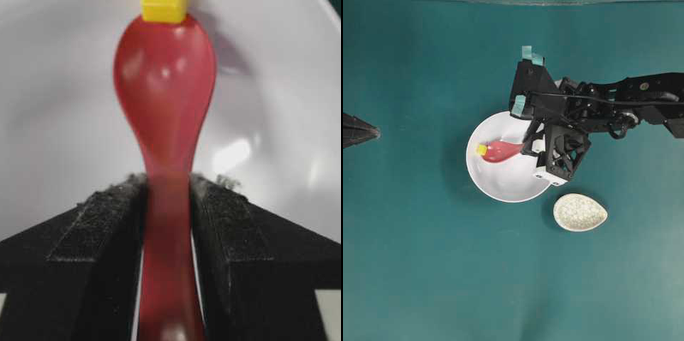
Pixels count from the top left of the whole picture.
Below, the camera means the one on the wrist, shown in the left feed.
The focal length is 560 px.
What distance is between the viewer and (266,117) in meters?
0.217

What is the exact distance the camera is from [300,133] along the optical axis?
20.4 centimetres

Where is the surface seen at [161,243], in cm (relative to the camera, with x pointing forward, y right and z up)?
(15.6, -0.3, -2.0)

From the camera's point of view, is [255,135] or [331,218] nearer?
[331,218]

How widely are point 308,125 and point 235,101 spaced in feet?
0.115

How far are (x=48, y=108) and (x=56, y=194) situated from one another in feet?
0.115

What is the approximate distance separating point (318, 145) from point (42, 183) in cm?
10.8

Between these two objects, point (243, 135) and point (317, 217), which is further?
point (243, 135)

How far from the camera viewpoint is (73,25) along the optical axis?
0.687 feet

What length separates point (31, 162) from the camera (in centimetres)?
22.1

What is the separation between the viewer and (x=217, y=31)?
0.676 ft

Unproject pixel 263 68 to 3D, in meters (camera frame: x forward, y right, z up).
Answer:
(0.211, 0.035, 0.039)

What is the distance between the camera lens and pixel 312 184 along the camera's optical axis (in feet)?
0.646

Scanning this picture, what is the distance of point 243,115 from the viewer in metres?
0.224

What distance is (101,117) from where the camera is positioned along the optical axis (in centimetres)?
23.1

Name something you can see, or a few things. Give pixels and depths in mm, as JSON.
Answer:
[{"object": "yellow hexagonal prism block", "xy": [163, 2], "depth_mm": 188}, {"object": "bowl", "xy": [17, 123], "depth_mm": 214}]

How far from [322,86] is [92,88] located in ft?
0.301
